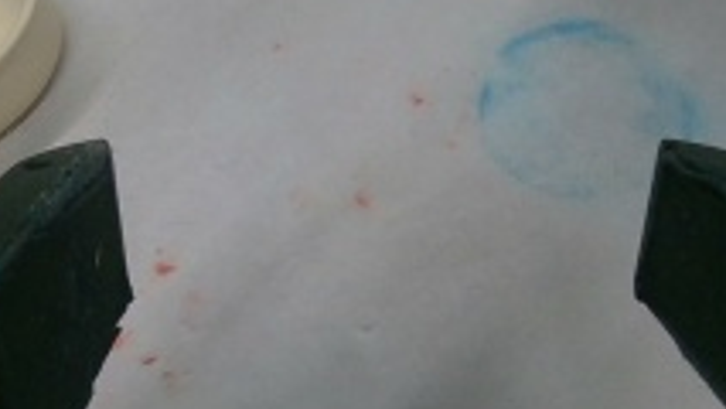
Question: Estimate how far pixel (x=253, y=42) lies from pixel (x=213, y=127) in the physical scene.
Answer: Roughly 2.8 centimetres.

Question: Estimate how far pixel (x=274, y=69) lies from pixel (x=39, y=322) in the physical scene.
Answer: Roughly 11.7 centimetres.

Question: Estimate how far pixel (x=676, y=243) lies from pixel (x=264, y=158) in the physical scene.
Answer: Roughly 9.9 centimetres.

